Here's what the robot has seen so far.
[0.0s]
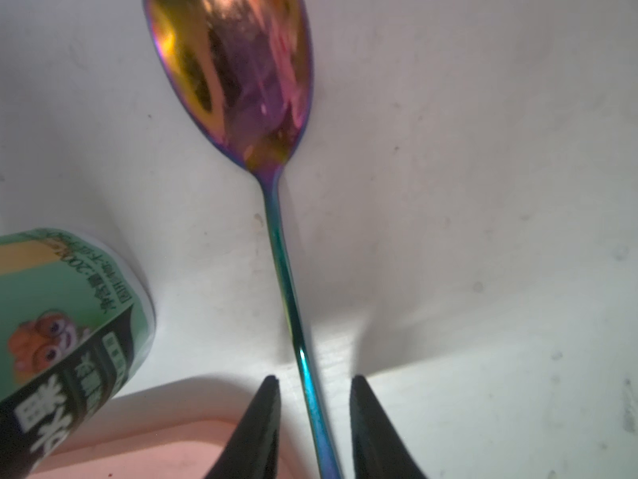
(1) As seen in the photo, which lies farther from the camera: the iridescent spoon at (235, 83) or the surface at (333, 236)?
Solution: the surface at (333, 236)
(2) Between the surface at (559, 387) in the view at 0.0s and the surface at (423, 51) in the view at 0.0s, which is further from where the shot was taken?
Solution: the surface at (559, 387) in the view at 0.0s
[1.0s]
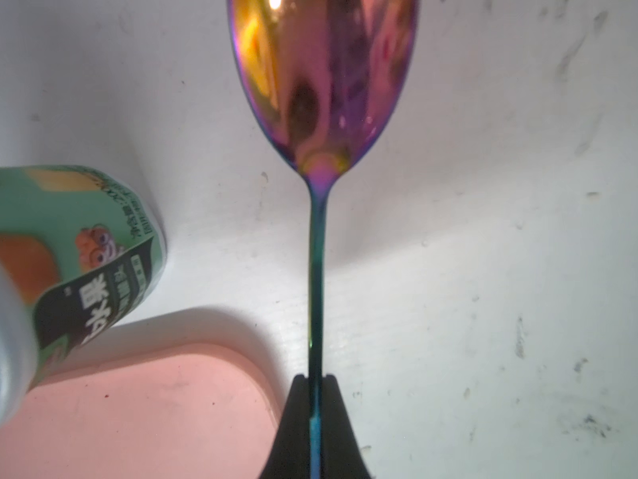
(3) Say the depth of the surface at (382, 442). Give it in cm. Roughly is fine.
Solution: 15 cm
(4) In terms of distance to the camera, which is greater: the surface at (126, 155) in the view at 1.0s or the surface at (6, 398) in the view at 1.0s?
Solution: the surface at (126, 155) in the view at 1.0s
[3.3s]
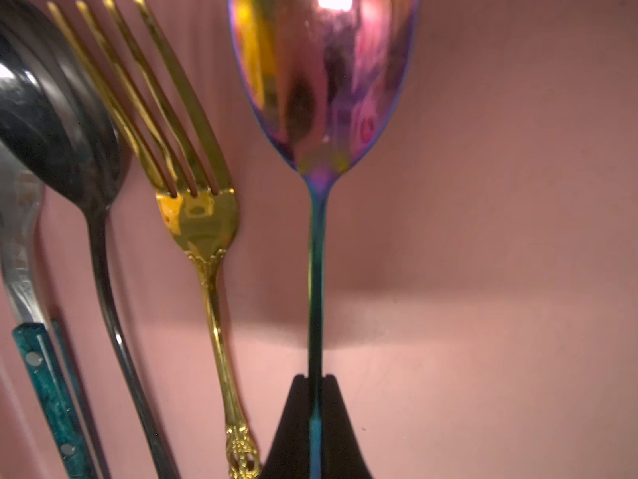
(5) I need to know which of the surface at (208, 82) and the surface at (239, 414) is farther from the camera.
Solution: the surface at (239, 414)
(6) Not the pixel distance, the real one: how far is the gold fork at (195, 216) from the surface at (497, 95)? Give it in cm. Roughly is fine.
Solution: 10 cm
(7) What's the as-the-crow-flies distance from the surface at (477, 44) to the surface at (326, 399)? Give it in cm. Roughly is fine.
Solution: 11 cm
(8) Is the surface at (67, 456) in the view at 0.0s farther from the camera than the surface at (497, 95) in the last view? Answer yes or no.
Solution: yes
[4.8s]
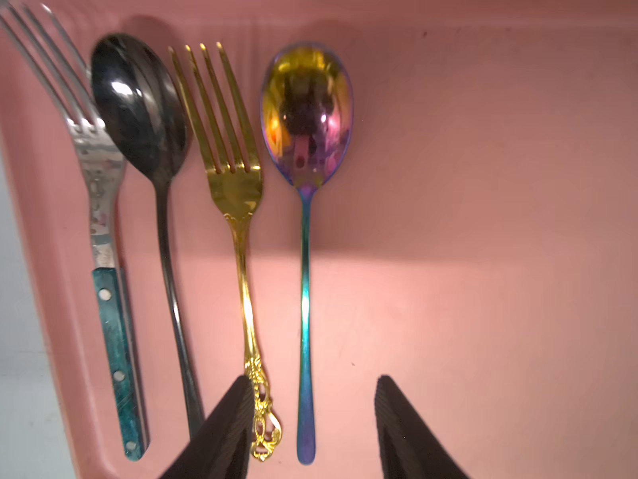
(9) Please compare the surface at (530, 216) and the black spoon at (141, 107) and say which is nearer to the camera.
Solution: the black spoon at (141, 107)
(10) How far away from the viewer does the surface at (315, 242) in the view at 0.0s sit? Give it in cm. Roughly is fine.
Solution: 9 cm
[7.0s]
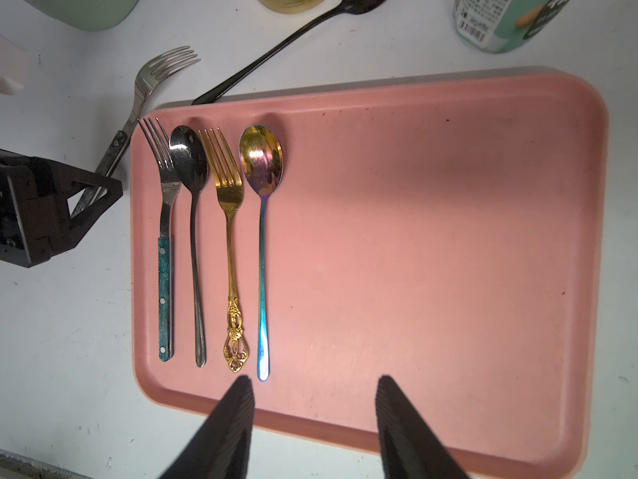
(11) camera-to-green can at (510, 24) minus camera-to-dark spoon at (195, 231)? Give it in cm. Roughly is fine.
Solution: -9 cm
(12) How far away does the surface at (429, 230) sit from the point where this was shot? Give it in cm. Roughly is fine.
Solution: 21 cm
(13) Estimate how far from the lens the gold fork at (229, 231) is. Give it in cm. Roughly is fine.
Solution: 25 cm
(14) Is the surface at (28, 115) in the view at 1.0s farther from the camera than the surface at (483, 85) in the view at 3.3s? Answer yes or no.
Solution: yes
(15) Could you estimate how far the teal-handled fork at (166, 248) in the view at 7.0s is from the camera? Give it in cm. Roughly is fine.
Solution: 26 cm
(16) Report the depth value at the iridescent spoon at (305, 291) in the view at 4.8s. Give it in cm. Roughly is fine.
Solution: 14 cm
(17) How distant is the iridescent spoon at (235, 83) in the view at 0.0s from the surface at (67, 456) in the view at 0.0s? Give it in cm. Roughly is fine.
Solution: 18 cm
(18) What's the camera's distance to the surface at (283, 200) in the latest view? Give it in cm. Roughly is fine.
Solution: 24 cm
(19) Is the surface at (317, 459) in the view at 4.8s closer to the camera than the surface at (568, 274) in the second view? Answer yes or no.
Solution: no
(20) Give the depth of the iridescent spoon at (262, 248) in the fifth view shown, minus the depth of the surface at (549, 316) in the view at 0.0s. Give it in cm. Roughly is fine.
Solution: 15 cm
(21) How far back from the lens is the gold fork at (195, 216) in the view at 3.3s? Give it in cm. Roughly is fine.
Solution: 9 cm
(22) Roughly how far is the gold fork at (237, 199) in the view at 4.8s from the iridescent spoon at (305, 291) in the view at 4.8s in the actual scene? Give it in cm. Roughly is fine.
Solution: 6 cm
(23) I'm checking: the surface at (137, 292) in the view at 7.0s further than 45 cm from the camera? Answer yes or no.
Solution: no
